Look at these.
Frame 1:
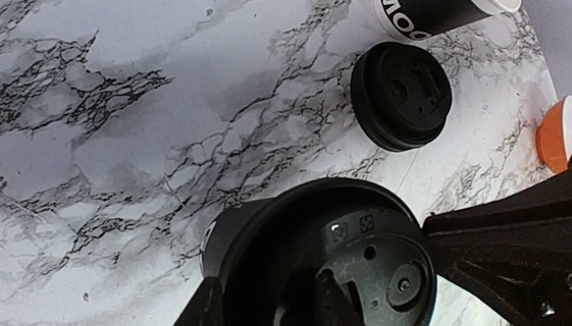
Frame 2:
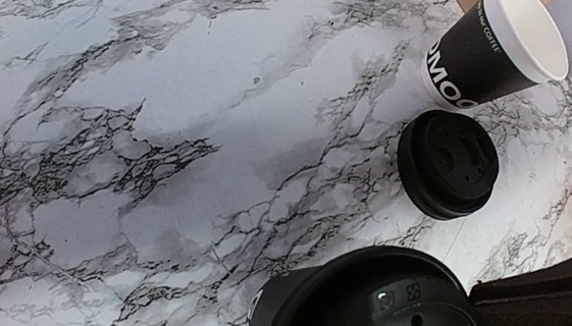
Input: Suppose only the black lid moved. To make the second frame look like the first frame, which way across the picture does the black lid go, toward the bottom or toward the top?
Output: Toward the top
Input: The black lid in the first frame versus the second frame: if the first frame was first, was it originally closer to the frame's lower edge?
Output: No
